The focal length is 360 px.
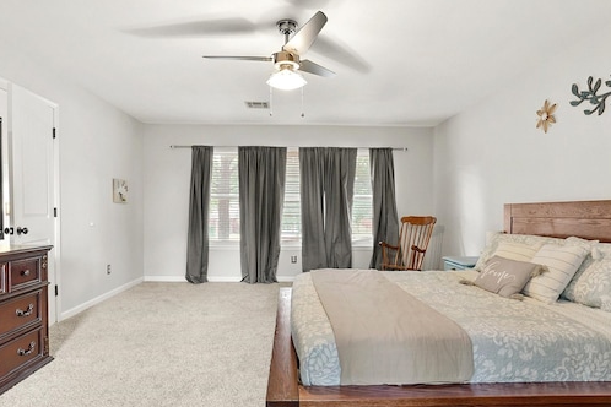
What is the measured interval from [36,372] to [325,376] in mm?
2122

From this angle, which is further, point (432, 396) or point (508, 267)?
point (508, 267)

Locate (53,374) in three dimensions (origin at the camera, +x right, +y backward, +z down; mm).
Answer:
(-1677, -2324, 1140)

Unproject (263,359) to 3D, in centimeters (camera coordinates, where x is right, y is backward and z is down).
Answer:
(-31, -259, 115)

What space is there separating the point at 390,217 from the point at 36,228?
174 inches

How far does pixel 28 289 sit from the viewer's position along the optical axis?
2.36m

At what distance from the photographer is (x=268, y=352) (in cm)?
272

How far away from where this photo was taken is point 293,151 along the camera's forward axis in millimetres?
5667

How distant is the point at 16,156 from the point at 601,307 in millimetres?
4229

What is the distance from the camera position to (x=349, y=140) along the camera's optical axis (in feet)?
18.7

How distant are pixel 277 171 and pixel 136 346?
3285 mm

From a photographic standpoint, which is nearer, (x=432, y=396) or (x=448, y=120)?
(x=432, y=396)

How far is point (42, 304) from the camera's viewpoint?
250cm

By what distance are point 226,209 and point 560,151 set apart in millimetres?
4253

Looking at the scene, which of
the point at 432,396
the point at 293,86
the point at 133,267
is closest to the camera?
the point at 432,396

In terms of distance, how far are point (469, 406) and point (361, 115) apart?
4.24m

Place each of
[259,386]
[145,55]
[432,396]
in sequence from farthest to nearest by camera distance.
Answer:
1. [145,55]
2. [259,386]
3. [432,396]

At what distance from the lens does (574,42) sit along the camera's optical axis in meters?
2.90

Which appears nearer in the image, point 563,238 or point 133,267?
point 563,238

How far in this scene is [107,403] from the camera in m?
1.98

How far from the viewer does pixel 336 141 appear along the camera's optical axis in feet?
18.7

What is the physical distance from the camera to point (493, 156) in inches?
159

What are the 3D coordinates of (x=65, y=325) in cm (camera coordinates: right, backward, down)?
(-227, -332, 116)
